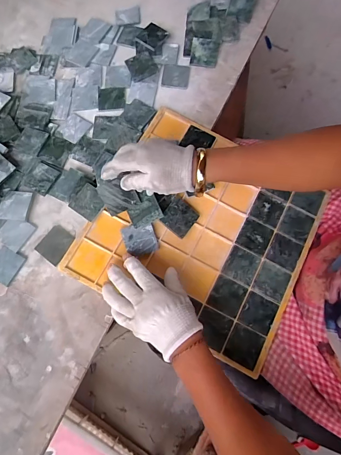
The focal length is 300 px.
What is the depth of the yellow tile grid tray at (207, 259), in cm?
46.9
